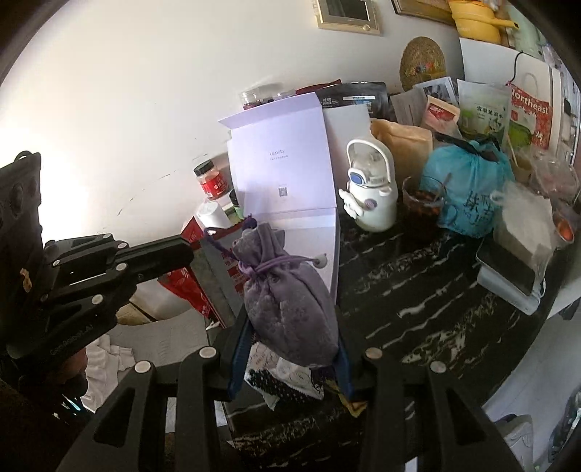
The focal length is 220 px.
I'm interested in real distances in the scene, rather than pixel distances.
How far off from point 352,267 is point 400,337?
0.18 metres

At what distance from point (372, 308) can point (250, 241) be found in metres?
0.33

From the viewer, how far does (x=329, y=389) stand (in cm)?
28.4

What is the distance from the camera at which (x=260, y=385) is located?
0.29 metres

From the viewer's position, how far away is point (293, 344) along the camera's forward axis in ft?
0.29

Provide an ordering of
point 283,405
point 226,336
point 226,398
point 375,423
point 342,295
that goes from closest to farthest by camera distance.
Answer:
1. point 375,423
2. point 226,398
3. point 226,336
4. point 283,405
5. point 342,295

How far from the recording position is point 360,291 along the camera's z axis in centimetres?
40.4

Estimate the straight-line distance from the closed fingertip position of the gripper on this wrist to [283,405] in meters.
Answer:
0.26

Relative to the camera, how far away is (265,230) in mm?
113

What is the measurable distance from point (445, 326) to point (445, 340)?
0.089ft

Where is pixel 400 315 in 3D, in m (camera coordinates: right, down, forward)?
(0.194, 0.123, 0.341)

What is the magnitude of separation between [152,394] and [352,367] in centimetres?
7.4

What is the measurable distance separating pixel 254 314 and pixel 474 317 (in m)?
0.40

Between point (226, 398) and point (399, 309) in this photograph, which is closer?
point (226, 398)

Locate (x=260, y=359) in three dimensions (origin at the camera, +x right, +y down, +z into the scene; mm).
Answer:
(-43, 172, 303)

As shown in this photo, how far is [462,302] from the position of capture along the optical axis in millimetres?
307

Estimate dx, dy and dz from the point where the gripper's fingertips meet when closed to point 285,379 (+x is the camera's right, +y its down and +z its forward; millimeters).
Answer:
(-7, 164, 159)

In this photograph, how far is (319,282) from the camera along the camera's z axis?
10.4 centimetres

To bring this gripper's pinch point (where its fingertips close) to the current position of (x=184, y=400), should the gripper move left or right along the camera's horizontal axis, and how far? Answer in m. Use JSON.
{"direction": "left", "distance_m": 0.034}

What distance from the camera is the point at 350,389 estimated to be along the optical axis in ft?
0.21

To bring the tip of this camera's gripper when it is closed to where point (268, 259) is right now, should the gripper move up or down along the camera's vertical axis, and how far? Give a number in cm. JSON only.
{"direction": "up", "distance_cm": 3.0}

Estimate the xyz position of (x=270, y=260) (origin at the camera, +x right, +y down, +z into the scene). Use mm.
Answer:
(-9, 8, 106)

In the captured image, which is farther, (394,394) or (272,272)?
(272,272)

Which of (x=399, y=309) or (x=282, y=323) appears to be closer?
(x=282, y=323)

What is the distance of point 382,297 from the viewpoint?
0.38 metres

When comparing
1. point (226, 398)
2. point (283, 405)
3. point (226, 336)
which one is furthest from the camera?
point (283, 405)

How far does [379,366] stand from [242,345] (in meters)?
0.06
